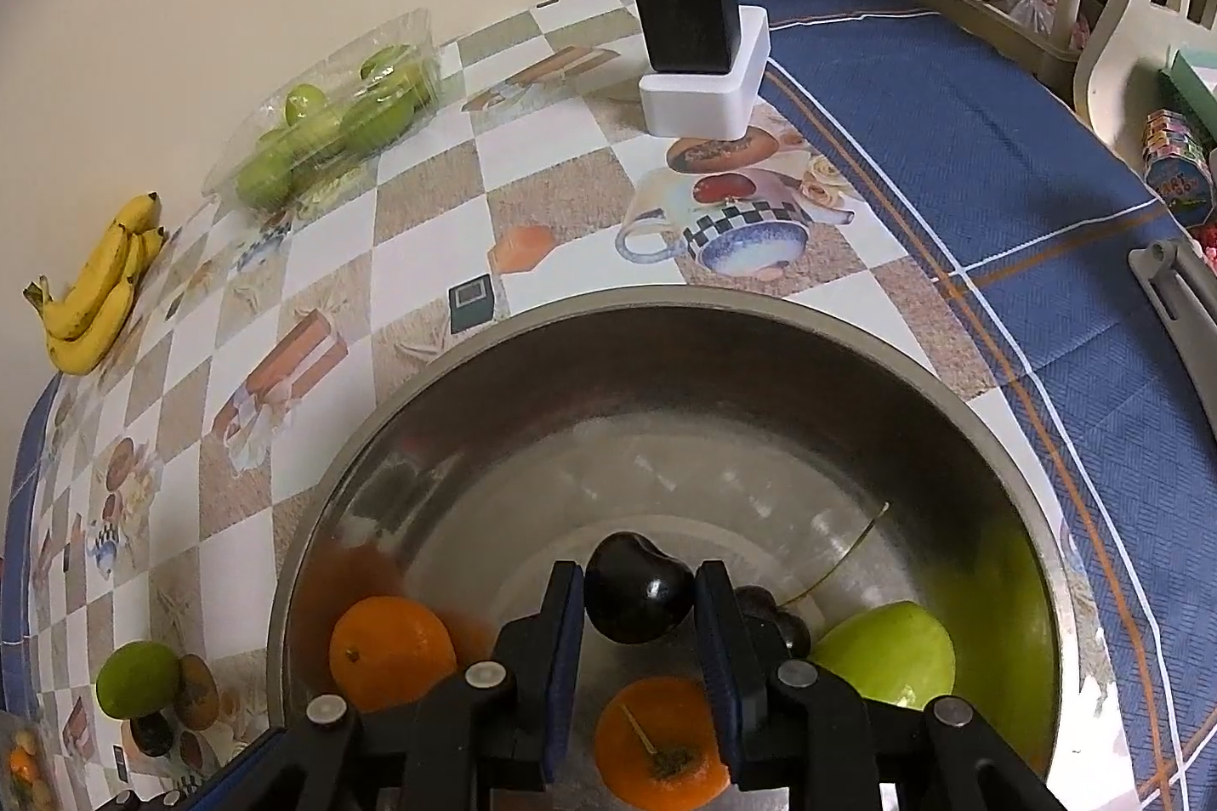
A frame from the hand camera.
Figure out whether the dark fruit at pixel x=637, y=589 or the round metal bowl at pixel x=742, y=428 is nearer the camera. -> The closer one is the dark fruit.
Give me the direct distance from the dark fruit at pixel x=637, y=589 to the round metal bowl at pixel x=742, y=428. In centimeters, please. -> Just about 6.5 centimeters.
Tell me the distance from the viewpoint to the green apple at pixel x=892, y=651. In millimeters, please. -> I'd estimate 101 millimeters.
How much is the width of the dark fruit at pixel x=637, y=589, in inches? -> The dark fruit at pixel x=637, y=589: about 1.0 inches.
